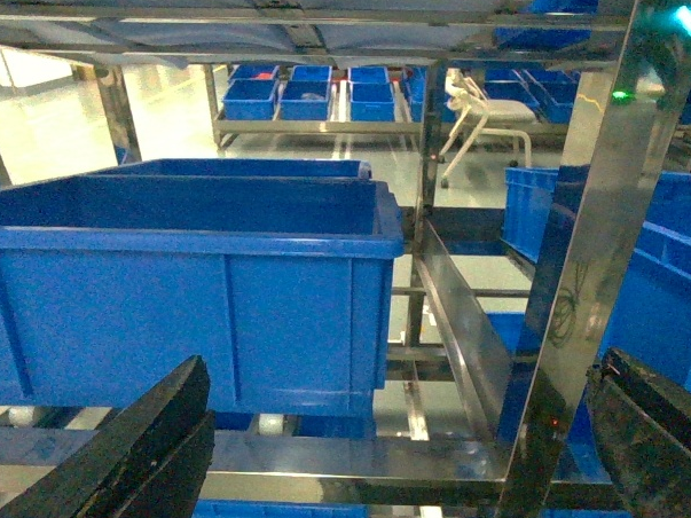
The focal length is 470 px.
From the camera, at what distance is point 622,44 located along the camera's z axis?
20.9cm

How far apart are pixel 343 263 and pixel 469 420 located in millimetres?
248

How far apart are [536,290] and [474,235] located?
2.602 ft

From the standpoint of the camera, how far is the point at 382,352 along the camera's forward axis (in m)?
0.40

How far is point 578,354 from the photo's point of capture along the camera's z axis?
29.5cm

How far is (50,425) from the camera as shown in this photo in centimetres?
43.9

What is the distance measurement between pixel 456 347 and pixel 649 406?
1.748 ft

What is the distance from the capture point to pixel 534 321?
0.30 meters

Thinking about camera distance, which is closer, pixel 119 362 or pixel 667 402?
pixel 667 402

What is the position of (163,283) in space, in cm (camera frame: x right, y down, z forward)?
(-14.6, 2.0, 37.8)

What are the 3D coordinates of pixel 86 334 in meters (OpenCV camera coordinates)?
(-0.221, 0.064, 0.401)

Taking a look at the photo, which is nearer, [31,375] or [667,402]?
[667,402]

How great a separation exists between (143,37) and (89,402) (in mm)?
436

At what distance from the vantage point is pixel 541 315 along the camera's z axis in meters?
0.29

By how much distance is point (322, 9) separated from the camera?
421mm

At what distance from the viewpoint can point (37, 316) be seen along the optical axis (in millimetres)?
398

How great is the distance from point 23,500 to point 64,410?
46.0cm

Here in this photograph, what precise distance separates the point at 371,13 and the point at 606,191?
28.0cm

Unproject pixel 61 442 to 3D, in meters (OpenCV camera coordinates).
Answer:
(-0.242, 0.158, 0.400)

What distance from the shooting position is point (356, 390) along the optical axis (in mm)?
408

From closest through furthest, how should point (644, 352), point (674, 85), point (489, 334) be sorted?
point (674, 85)
point (644, 352)
point (489, 334)

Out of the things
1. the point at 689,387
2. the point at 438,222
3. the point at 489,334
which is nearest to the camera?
the point at 689,387

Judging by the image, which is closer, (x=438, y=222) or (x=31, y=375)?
(x=31, y=375)
